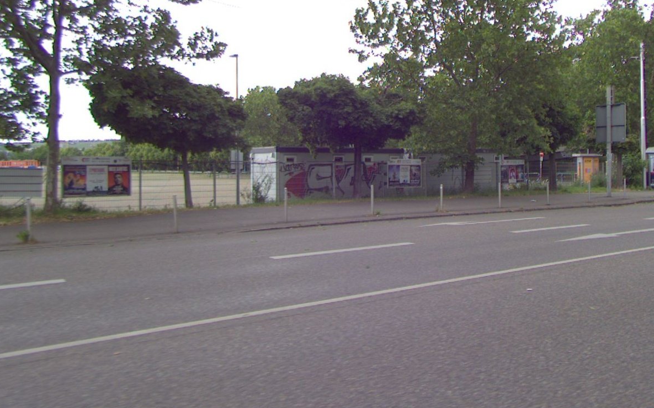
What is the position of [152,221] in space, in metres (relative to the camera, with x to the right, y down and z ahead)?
(-4.34, 0.40, 13.77)

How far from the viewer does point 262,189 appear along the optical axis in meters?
19.9

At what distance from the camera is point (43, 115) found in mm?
15779

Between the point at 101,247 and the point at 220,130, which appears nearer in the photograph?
the point at 101,247

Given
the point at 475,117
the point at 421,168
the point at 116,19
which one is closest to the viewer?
the point at 116,19

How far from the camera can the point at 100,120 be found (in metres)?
17.1

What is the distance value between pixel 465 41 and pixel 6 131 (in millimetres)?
16217

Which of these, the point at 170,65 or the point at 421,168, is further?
the point at 421,168

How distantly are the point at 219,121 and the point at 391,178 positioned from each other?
28.8 feet

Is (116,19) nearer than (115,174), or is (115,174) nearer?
(116,19)

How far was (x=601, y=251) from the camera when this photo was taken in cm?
856

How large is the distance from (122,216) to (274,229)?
15.8 ft

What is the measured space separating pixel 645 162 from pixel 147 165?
103ft

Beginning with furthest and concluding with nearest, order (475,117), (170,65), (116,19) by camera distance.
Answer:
1. (475,117)
2. (170,65)
3. (116,19)

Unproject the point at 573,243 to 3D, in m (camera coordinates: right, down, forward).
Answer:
(4.28, 0.66, 9.38)

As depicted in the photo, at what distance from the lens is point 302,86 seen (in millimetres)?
19378

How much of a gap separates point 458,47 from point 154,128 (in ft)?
41.0

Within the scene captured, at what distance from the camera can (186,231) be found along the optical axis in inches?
497

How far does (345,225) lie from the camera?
1321 cm

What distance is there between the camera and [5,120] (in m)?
14.4

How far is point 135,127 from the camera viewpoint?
16311mm

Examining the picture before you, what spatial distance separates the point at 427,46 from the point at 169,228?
19067 millimetres

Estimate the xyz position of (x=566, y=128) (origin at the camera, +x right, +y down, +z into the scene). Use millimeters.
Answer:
(12137, -3657, 26968)
